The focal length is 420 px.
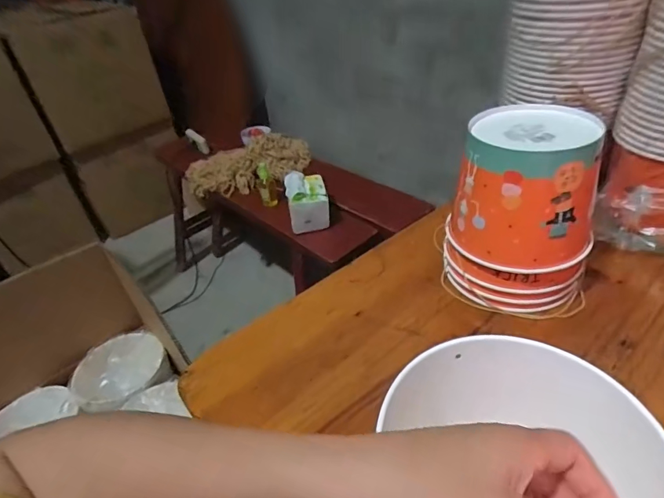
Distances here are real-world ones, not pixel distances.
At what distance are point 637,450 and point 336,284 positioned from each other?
36.9cm

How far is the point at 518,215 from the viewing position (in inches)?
16.75

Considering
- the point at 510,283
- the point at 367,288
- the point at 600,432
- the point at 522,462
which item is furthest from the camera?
the point at 367,288

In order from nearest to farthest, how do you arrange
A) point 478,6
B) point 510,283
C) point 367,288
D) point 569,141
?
point 569,141, point 510,283, point 367,288, point 478,6

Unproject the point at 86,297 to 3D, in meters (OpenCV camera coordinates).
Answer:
(-0.489, 0.096, 0.825)

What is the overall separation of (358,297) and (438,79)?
35.98 inches

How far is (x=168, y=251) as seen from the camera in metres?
1.645

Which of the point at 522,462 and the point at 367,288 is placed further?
the point at 367,288

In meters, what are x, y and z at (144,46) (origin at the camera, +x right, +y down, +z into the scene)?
(-0.744, -0.804, 1.648)

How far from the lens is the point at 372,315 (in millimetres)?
509

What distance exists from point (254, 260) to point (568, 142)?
1427 mm

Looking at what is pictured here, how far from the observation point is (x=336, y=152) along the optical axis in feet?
5.862

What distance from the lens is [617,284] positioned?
50.9cm

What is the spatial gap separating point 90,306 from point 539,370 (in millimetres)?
860

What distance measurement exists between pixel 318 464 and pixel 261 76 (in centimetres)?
168.7

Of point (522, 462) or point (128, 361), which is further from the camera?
point (128, 361)

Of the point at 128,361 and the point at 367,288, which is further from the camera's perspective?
the point at 128,361

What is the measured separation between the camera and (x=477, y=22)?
3.585 feet

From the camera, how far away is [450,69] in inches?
46.53

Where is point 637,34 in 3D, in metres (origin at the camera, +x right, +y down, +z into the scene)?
(0.349, -0.245, 0.474)

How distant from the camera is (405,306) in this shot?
514 millimetres

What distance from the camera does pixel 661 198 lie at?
0.499m

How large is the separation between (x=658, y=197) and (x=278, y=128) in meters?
1.464
